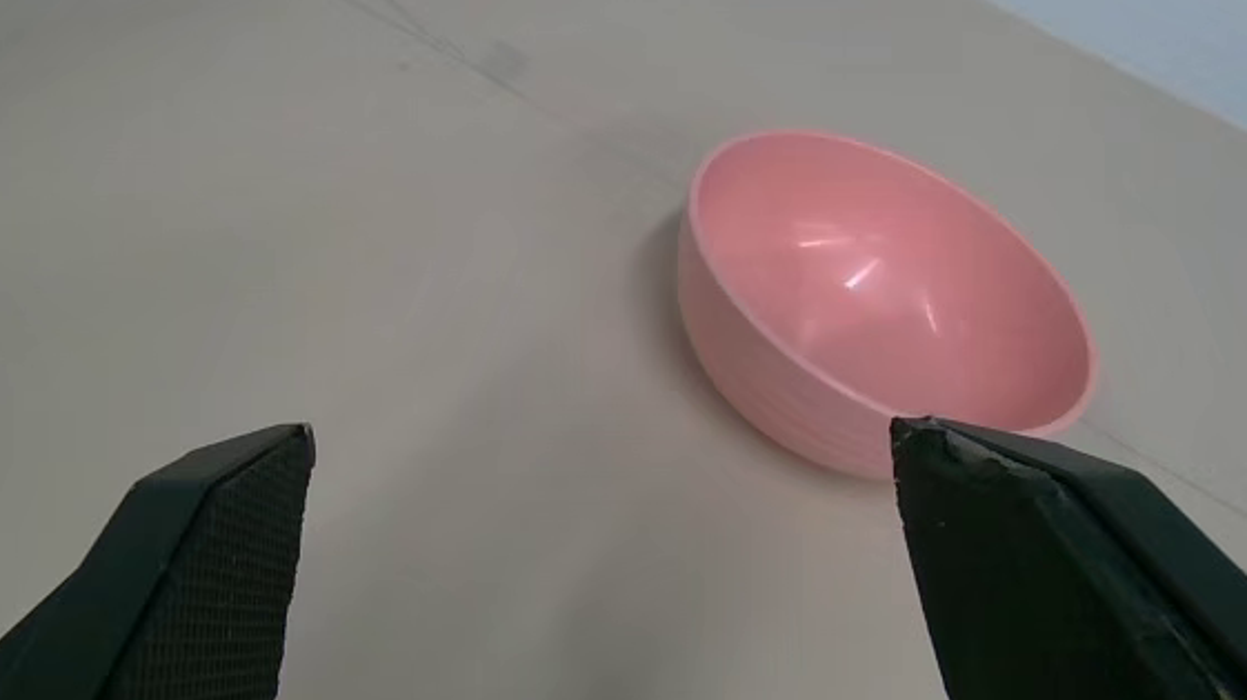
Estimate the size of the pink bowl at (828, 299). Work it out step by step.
True size ≈ 12.5 cm
Edge pixels: (681, 250), (1092, 387)
Size in the image = √((1092 − 681)² + (387 − 250)²) = 433 px
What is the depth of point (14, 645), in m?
0.061
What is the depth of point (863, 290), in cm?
32.6
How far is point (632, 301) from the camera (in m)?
0.303
